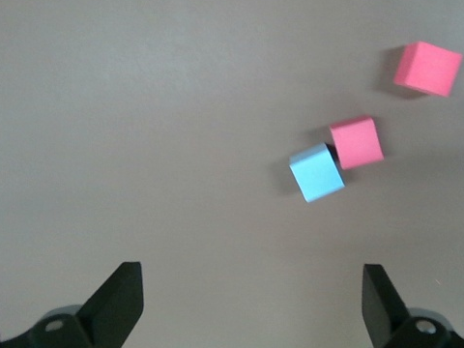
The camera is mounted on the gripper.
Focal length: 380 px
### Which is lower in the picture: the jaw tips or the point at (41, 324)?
the point at (41, 324)

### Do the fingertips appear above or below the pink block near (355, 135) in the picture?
below

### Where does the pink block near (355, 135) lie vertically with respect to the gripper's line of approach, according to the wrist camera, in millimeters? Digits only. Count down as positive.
-42

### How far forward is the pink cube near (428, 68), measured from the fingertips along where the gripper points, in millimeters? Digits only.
358

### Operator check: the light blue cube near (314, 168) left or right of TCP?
right

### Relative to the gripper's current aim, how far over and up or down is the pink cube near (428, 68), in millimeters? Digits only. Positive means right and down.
218, -135

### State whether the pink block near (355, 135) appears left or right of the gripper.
right

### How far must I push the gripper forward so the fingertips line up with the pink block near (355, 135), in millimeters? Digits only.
371

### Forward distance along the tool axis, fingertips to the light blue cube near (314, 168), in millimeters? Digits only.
377

